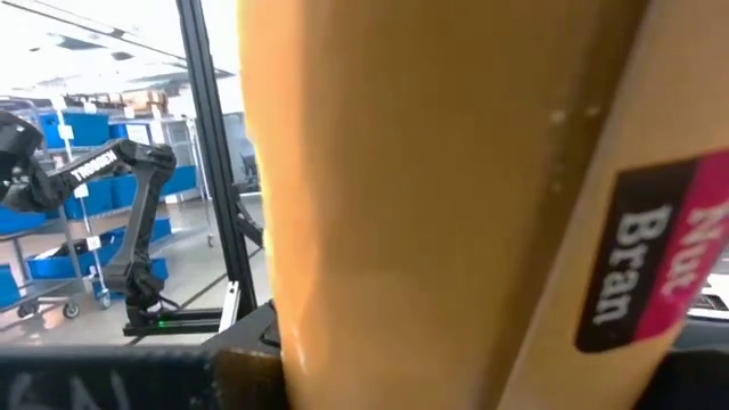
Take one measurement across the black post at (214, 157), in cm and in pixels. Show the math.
Actual size ≈ 4.9 cm
Opposite edges: (202, 159), (229, 155)
Apparent size = √((229 - 202)² + (159 - 155)²) = 27 px
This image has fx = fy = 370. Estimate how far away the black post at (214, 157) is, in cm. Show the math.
Depth = focal length × actual size / apparent size = 370 × 4.9 / 27 = 67.1 cm
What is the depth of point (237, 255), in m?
0.70
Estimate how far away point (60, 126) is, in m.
2.94
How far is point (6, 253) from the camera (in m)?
2.87
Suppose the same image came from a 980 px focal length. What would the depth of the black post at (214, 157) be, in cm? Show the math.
Depth = focal length × actual size / apparent size = 980 × 4.9 / 27 = 177.9 cm
